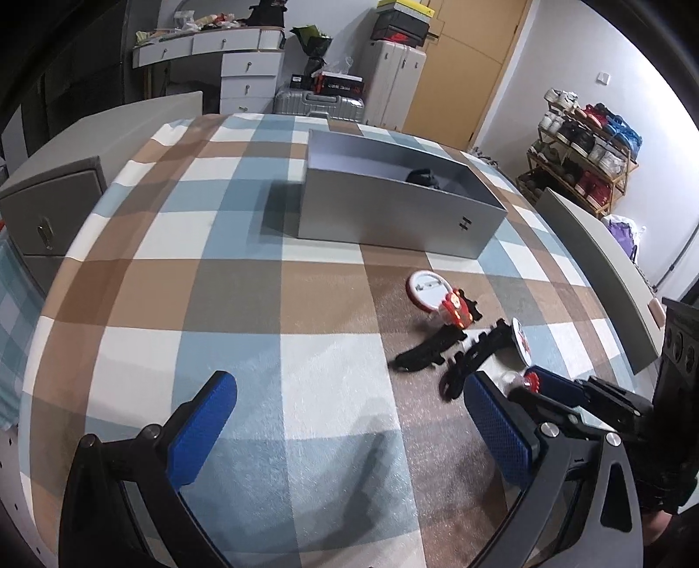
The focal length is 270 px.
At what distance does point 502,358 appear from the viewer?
18.4 cm

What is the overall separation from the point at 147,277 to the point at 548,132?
1851 millimetres

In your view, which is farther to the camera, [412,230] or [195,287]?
[412,230]

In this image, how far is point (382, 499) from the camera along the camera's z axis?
110mm

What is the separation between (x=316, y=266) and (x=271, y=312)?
0.053 metres

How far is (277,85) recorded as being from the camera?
1178 millimetres

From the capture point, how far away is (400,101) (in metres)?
1.298

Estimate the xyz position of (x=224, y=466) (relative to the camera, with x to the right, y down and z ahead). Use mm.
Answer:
(-62, 83, 104)

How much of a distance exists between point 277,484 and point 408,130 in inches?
96.53

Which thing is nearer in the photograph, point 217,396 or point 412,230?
point 217,396

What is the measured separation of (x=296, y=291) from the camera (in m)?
0.181

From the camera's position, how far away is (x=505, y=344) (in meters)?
0.182

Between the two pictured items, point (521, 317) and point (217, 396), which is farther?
point (521, 317)

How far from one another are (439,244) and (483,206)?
0.054 m

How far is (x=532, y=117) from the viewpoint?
136.3cm

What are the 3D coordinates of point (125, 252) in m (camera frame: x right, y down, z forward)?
(-0.187, -0.038, 0.164)

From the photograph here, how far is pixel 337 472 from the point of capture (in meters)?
0.117

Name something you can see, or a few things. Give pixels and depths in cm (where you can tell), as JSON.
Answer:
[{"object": "red-and-white ring", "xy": [531, 381]}, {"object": "grey open box", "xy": [393, 210], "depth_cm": 20.1}, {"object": "printed round badge", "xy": [520, 341], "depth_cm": 17.3}, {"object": "shoe rack", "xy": [581, 153]}, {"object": "face-down round badge", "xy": [426, 286], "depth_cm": 20.7}, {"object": "grey board", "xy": [599, 271]}]
